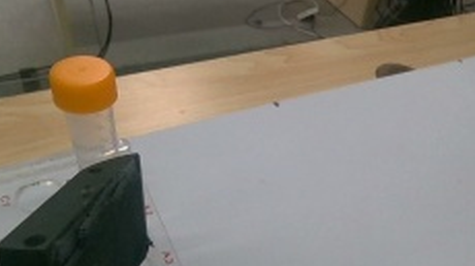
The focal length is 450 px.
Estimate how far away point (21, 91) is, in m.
1.39
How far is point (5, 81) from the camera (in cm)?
141.7
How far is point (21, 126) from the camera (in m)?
0.33
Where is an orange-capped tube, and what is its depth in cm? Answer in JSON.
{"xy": [81, 75], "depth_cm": 14.8}
